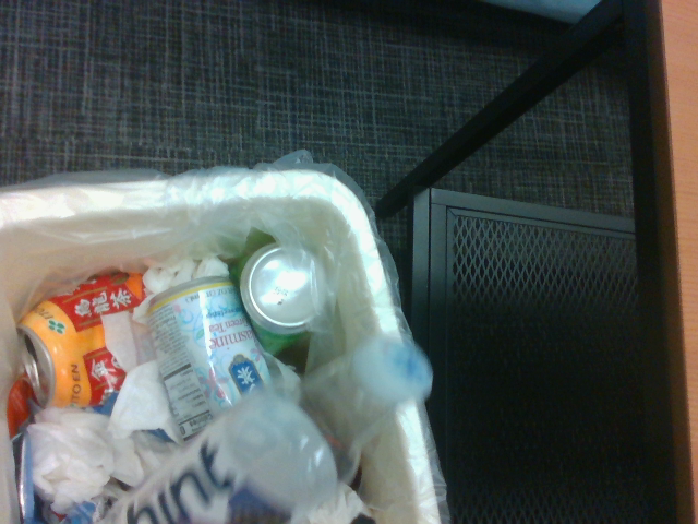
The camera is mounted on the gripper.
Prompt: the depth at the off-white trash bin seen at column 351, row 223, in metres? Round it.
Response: About 0.40m.

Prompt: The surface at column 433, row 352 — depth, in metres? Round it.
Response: About 0.69m.

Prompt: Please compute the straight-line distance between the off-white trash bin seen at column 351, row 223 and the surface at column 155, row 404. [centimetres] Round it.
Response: About 18cm.

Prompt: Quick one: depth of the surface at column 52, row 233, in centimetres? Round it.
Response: About 37cm.

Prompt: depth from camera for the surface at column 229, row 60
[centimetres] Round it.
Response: About 84cm.

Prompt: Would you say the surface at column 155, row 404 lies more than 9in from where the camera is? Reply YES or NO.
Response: YES.

